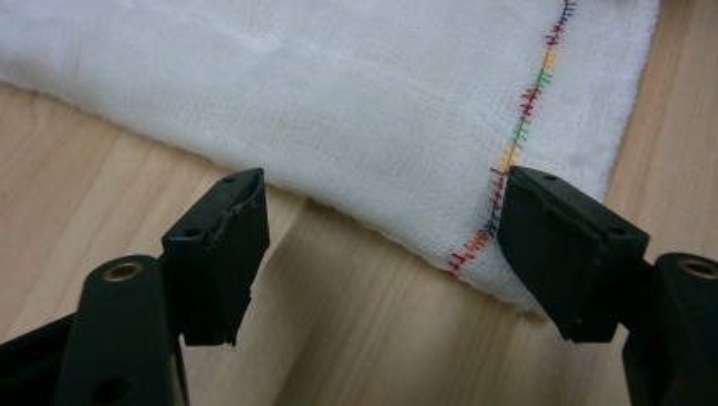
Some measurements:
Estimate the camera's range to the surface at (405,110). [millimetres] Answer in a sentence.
I'd say 125 mm.

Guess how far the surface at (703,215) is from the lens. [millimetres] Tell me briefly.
Around 108 mm.

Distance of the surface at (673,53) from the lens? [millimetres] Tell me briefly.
Estimated at 130 mm.

